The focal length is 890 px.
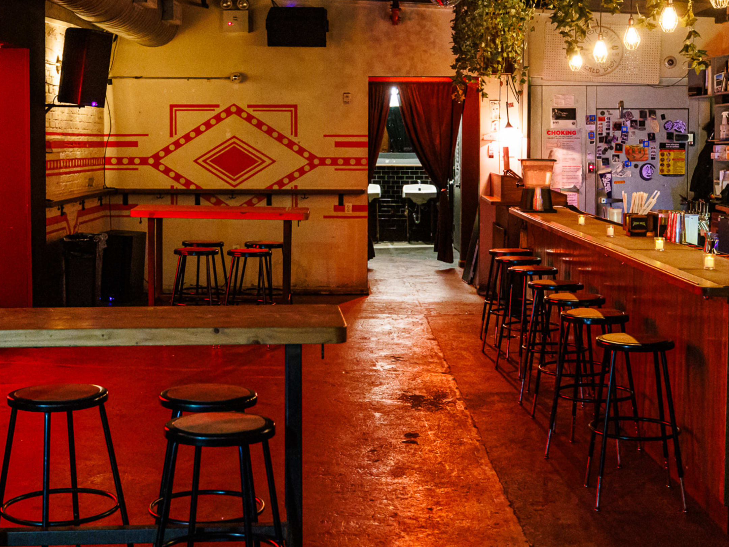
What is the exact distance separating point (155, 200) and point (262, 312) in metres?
7.16

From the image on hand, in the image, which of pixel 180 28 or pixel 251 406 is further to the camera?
pixel 180 28

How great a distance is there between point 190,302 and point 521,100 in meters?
4.46

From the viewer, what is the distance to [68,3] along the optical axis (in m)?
6.47

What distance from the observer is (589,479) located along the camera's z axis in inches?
173

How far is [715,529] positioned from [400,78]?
687cm

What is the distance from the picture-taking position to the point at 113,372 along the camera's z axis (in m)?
6.34

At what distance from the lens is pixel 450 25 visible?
383 inches

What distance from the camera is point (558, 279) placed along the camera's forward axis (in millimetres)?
6695

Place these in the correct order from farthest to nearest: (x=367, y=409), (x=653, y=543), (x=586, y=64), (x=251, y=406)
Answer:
(x=586, y=64) > (x=367, y=409) > (x=653, y=543) > (x=251, y=406)

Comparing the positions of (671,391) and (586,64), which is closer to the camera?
(671,391)

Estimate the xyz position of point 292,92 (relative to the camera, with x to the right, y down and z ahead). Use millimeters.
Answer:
(-800, -2018, 9728)

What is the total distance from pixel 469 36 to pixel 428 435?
3.50 metres

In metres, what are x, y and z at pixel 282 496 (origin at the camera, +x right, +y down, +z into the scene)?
(-0.38, 1.04, 4.24)

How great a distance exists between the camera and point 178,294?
8831mm

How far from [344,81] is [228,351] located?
157 inches

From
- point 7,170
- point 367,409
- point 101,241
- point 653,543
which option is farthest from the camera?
point 101,241

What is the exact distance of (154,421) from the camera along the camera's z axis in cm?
521

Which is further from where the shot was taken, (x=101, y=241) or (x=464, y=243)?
(x=464, y=243)

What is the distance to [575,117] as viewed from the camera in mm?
10378

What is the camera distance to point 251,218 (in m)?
7.79

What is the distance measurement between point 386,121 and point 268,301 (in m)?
3.59

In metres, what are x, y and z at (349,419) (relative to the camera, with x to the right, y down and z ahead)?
(-0.09, 0.86, 5.31)
